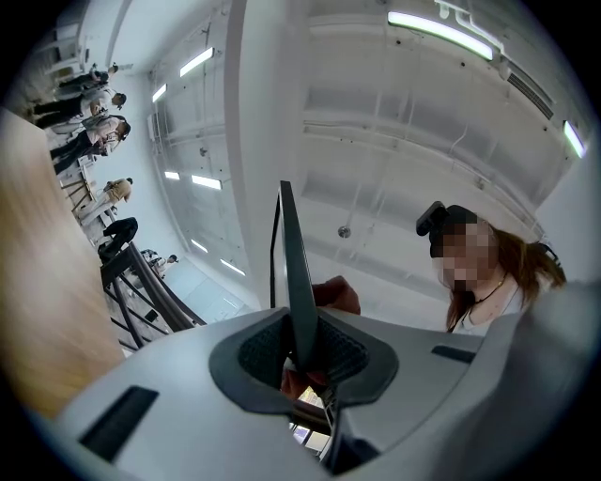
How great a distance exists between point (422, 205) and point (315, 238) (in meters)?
2.27

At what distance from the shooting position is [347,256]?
325.6 centimetres

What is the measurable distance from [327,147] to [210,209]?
163.03 inches

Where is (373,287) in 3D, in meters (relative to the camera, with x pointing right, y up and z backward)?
(1.999, -1.316, -3.422)

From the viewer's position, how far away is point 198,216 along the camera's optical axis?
4.83m

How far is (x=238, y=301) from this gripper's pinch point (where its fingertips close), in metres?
5.88

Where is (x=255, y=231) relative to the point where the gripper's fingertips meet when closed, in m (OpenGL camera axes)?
(-0.611, 0.155, -1.866)

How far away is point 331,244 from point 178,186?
18.929 ft

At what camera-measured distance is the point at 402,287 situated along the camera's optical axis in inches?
116.69

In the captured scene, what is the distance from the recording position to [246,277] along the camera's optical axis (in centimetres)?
501.0

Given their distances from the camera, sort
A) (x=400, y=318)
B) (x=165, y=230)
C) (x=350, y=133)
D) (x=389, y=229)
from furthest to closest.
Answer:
(x=165, y=230) > (x=400, y=318) > (x=389, y=229) > (x=350, y=133)

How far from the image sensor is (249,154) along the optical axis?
1.35 metres

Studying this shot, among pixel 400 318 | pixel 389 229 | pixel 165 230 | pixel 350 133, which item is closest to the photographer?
pixel 350 133

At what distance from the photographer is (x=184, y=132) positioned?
2.97 metres

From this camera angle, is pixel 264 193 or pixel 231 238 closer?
pixel 264 193

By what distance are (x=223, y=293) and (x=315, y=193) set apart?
502.0 cm

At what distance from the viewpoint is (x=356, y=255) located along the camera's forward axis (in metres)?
3.12

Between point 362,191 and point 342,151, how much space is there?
0.74 metres

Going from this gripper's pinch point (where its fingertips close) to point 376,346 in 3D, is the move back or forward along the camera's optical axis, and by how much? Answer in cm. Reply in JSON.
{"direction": "back", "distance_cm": 3.7}

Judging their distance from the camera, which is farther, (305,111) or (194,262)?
(194,262)

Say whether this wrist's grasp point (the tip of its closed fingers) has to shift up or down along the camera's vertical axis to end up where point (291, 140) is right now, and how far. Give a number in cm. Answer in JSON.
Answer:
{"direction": "up", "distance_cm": 151.5}

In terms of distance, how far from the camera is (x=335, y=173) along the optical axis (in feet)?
7.57

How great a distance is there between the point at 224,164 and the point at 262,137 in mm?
2523

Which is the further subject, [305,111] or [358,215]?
[358,215]

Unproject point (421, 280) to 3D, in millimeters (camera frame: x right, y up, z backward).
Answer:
(2829, -964, -2603)

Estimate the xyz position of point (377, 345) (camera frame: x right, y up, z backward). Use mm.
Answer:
(52, -70, -73)

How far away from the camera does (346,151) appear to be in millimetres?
2005
